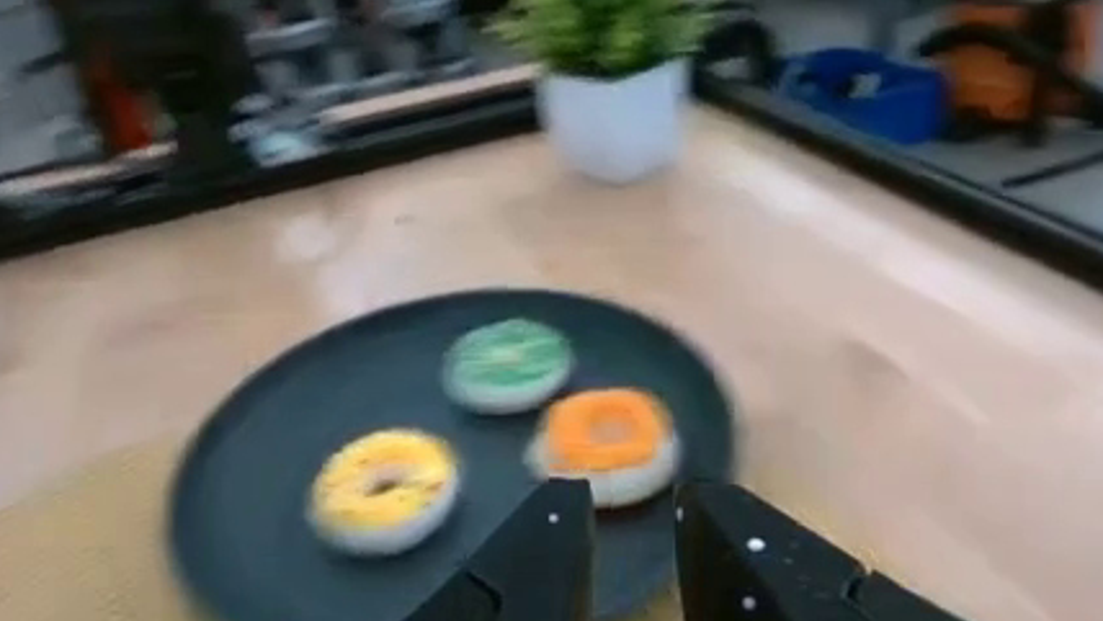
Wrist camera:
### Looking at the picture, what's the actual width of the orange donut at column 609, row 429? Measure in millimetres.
About 45 millimetres.

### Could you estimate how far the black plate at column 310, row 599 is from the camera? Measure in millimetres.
Looks like 257 millimetres.

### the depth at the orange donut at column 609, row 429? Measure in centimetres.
About 28.4 centimetres.

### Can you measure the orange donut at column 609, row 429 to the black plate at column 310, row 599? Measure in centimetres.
They're about 11.0 centimetres apart.

